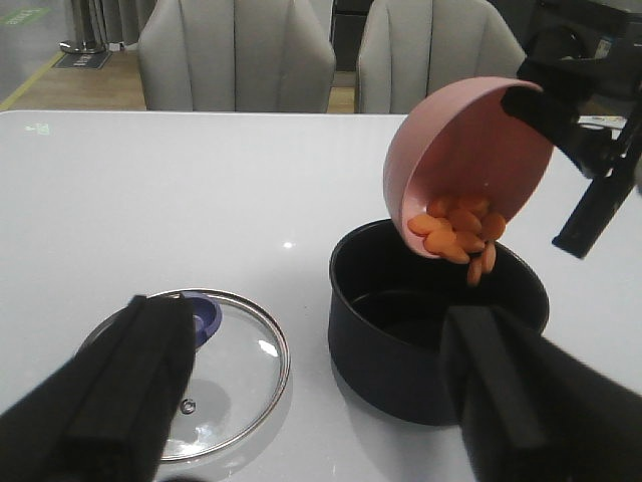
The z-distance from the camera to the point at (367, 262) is 47.0 cm.
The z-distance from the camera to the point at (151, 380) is 8.1 cm.
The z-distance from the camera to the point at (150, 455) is 8.1 cm.
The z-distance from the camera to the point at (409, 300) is 49.1 cm.
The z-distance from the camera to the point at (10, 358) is 40.1 cm.
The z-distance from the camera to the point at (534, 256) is 57.6 cm.
